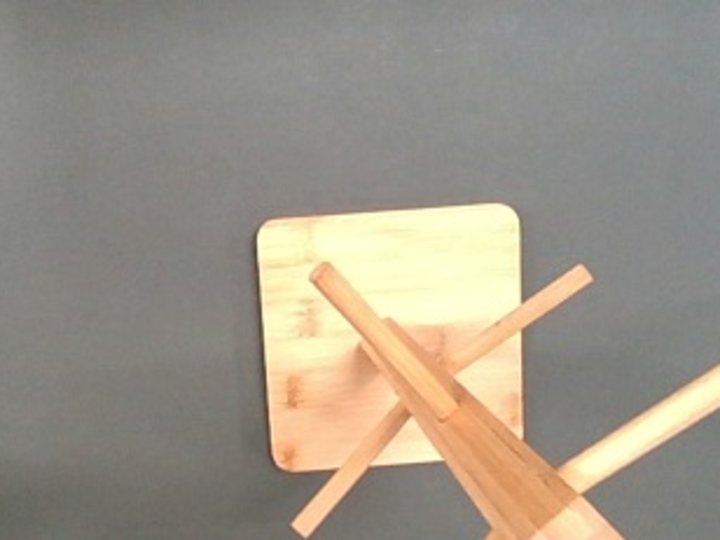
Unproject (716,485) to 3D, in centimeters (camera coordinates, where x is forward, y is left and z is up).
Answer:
(62.0, -23.3, -14.3)

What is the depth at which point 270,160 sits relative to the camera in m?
0.562

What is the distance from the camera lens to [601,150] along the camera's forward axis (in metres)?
0.590

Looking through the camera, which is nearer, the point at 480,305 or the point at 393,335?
the point at 393,335

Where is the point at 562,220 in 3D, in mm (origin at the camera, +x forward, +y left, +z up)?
(590, -124, 29)

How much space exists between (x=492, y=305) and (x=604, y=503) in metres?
0.158

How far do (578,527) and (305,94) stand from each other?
1.226 ft

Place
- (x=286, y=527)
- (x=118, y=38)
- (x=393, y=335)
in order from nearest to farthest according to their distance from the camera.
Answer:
(x=393, y=335)
(x=118, y=38)
(x=286, y=527)

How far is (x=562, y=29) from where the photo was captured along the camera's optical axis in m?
0.580

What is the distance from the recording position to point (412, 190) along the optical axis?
1.888ft

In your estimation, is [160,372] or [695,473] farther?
[695,473]

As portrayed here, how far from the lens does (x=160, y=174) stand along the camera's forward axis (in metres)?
0.554

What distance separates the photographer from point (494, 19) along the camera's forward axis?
574 mm

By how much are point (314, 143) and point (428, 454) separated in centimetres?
21.0

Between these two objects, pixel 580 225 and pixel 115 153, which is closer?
pixel 115 153

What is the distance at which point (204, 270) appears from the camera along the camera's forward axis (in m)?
0.562

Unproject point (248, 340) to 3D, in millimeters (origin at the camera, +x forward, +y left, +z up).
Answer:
(569, 71, -45)

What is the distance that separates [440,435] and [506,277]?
24.7cm

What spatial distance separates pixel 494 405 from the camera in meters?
0.581

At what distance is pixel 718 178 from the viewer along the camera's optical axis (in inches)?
23.67

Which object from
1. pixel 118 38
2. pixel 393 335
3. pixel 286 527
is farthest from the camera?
pixel 286 527

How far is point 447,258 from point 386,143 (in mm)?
79

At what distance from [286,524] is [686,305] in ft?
0.957
